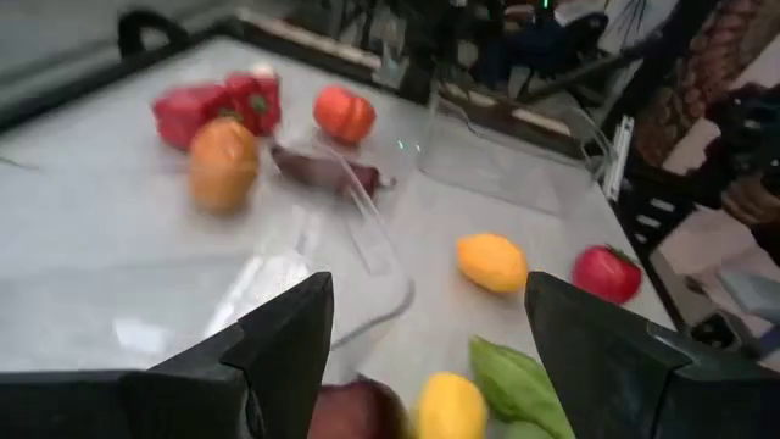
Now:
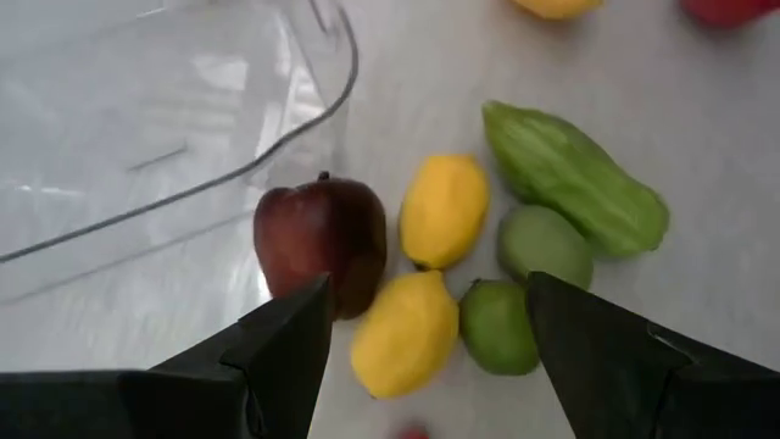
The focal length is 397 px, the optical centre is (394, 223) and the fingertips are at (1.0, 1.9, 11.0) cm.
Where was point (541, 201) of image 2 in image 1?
[523, 417]
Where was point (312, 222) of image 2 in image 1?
[358, 409]
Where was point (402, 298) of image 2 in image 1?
out of view
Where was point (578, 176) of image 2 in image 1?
[549, 395]
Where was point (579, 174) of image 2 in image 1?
[549, 394]
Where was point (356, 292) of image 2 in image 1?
out of view
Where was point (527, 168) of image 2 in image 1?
[510, 388]
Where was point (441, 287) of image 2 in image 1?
out of view
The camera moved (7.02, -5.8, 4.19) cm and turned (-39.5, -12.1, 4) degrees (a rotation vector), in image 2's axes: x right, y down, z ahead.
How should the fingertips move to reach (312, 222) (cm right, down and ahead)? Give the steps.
Same point in image 1: (358, 409)
Lens distortion: small
With the camera's turn undone = (358, 409) rotated by (39.5, 12.1, -4) degrees = (448, 119)
Parallax in x = 448 - 312 = 136 px
Pixels from centre = 448 - 394 = 54 px
Depth = (focal length × move right - pixels from centre × move ahead) / parallax = (397 × 7.02 - 54 × 4.19) / 136 = (2786.94 - 226.26) / 136 = 2560.68 / 136 = 18.8 cm
Right of the camera = (x - centre x) × depth / focal length = (312 - 394) × 18.8 / 397 = -3.9 cm
Down from the camera = (y - centre y) × depth / focal length = (222 - 223) × 18.8 / 397 = 0.0 cm
Offset = (right, down, depth) - fingertips = (-3.9, 0.0, 18.8) - (1.0, 1.9, 11.0) = (-4.9, -1.9, 7.8) cm
Between the fingers? no
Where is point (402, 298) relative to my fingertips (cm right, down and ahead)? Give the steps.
Same point in image 1: out of view, so can't triangulate
Depth by eye ≈ 21.0 cm
Right of the camera = (x - centre x) × depth / focal length = (402 - 394) × 21.0 / 397 = 0.4 cm
Down from the camera = (y - centre y) × depth / focal length = (298 - 223) × 21.0 / 397 = 4.0 cm
Offset = (right, down, depth) - fingertips = (0.4, 4.0, 21.0) - (1.0, 1.9, 11.0) = (-0.6, 2.1, 10.0) cm
Between the fingers? no
